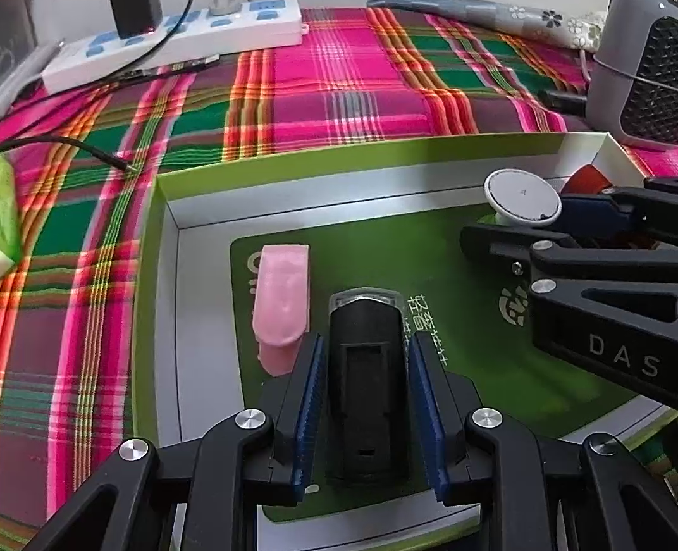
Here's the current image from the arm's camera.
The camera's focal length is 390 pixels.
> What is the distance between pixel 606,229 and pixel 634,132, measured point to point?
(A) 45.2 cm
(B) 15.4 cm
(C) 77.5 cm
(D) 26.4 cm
B
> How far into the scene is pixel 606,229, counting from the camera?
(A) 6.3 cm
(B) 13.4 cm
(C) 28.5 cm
B
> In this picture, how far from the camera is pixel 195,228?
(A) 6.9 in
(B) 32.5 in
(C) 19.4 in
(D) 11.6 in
A
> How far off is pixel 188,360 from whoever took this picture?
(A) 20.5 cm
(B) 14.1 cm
B
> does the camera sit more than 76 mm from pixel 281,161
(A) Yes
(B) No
A
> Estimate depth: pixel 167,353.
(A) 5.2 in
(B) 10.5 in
A
